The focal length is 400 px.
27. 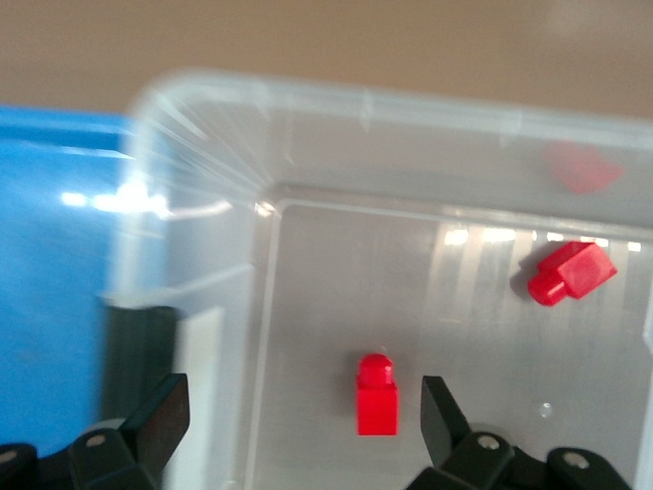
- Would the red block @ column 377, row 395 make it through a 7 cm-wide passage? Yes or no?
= Yes.
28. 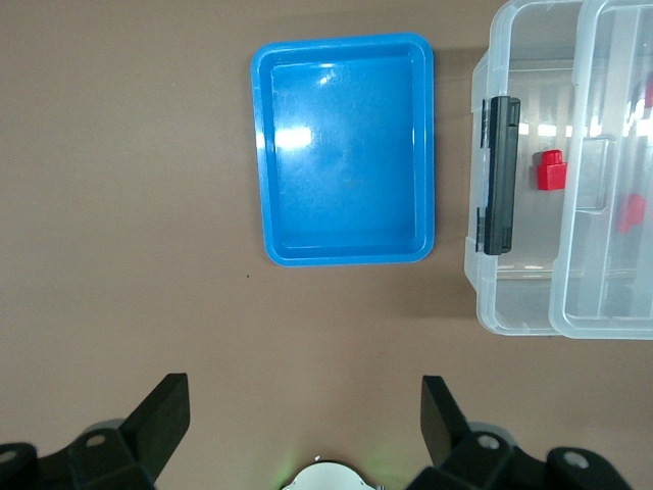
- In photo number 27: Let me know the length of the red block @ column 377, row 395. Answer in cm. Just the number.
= 6.1
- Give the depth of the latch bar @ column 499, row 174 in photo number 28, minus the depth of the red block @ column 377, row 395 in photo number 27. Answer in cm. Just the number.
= 14.3
